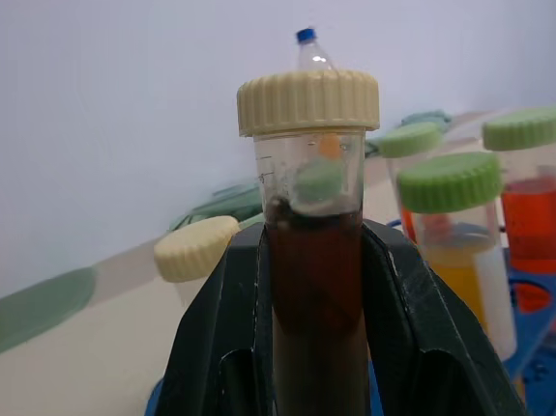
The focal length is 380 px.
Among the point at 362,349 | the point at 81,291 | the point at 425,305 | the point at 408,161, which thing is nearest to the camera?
the point at 425,305

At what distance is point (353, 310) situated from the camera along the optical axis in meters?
0.085

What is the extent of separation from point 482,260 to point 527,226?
0.216ft

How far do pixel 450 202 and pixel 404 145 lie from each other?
88mm

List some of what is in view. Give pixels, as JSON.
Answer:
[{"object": "dark-liquid test tube", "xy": [316, 258]}]

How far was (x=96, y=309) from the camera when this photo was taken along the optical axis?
1.427 feet

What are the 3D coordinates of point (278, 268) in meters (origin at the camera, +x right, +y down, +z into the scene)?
(0.000, 0.014, 0.086)

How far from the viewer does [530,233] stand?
0.180 metres

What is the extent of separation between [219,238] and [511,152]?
136 millimetres

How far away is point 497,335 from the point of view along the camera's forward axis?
0.462ft

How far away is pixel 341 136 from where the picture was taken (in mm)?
80

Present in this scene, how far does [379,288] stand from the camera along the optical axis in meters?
0.074

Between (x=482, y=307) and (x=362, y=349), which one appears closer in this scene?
(x=362, y=349)

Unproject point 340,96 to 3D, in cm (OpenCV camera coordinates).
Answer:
(1.2, -2.2, 7.5)

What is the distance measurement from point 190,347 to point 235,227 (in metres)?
0.089

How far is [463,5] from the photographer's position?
82.6cm

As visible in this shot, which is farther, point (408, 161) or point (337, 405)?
point (408, 161)

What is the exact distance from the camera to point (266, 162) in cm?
8.5
